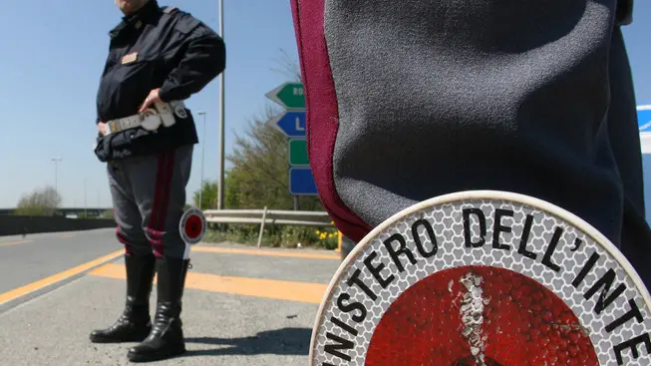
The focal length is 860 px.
Q: Tell me the distance from the viewpoint to the police officer's trousers at column 152, row 201. Report lengths in centimetres. Just the number.
A: 369
Q: Grasp planning: width of the police officer's trousers at column 152, row 201? Report lengths in centimetres. Just the number.
A: 43
Q: Is the black leather boot at column 133, row 305's width under 5 cm?
A: No.
Q: Do you know how wide the uniform sleeve at column 195, row 65 is? Report lengths in centimetres. Just the number.
A: 17
